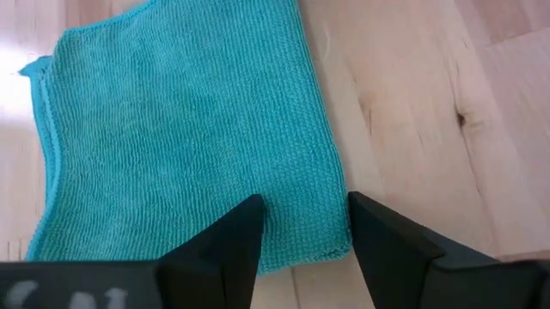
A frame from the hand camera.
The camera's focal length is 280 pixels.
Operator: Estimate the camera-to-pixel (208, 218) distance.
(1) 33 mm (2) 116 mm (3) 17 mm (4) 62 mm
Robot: 2
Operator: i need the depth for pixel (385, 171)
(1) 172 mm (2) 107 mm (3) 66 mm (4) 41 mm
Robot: 2
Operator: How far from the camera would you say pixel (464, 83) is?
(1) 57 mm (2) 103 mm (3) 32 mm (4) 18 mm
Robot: 2
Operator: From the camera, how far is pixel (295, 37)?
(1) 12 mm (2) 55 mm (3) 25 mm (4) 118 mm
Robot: 4
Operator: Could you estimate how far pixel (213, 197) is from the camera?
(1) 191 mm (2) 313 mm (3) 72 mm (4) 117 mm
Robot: 4
